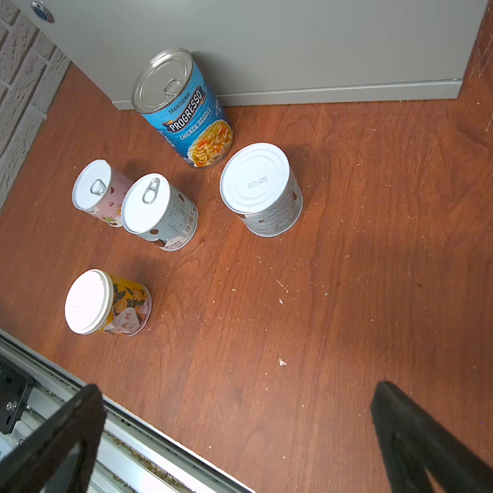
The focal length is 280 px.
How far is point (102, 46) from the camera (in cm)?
39.3
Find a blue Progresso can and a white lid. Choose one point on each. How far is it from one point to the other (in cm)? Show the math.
Blue Progresso can: pixel (183, 107), depth ≈ 30.7 cm
White lid: pixel (106, 303), depth ≈ 29.7 cm
Offset across the image ≈ 21.7 cm
Depth offset = 30.7 − 29.7 = 1.0 cm
Total distance = √(offset across the image² + depth offset²) = √(21.7² + 1.0²) = 21.7 cm
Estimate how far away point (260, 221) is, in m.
0.287
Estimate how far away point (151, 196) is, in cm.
33.8
